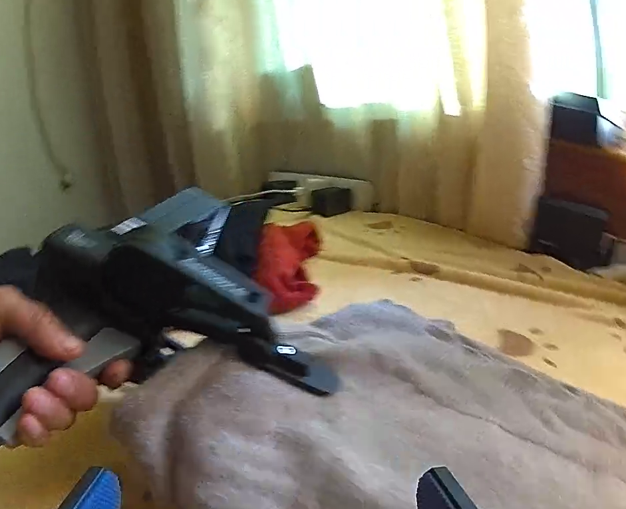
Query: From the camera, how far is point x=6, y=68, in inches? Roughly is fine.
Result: roughly 33 in
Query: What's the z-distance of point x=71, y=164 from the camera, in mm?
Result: roughly 1045 mm
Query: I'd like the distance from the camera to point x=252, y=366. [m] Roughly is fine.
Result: roughly 0.21 m
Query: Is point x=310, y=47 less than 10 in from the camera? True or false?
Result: false
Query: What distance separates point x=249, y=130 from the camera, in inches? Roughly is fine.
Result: roughly 32 in
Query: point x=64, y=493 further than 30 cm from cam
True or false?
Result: false
